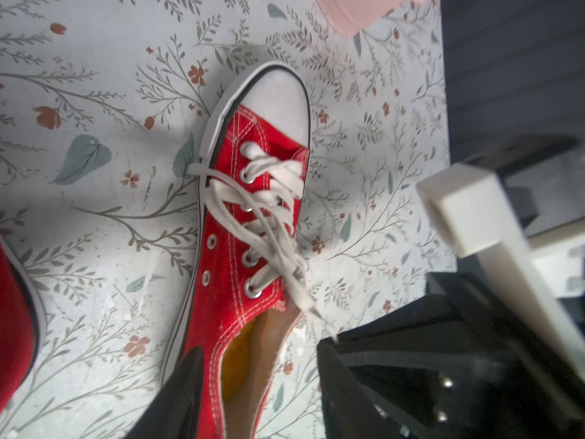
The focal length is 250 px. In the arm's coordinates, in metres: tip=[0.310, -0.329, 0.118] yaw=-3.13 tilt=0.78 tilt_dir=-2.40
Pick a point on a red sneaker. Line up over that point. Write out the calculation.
Red sneaker: at (248, 279)
Where the gripper would land: (207, 321)
Error right in the picture ≈ 0.018 m
Error up in the picture ≈ 0.021 m
Picture right, in the arm's axes = (cos(yaw), sin(yaw)) = (cos(-3.13), sin(-3.13)) = (-1.000, -0.012)
Picture up, in the arm's axes = (-sin(yaw), cos(yaw)) = (0.012, -1.000)
Move = error right * picture right + error up * picture up = 0.018 * (-1.000, -0.012) + 0.021 * (0.012, -1.000) = (-0.018, -0.021) m
Target = tip + move = (0.310, -0.329) + (-0.018, -0.021) = (0.292, -0.350) m
Distance to move = sqrt((-0.018)^2 + (-0.021)^2) = 0.028 m
Lined up before the move (within 0.02 m)? 0.028 >= 0.02, so no
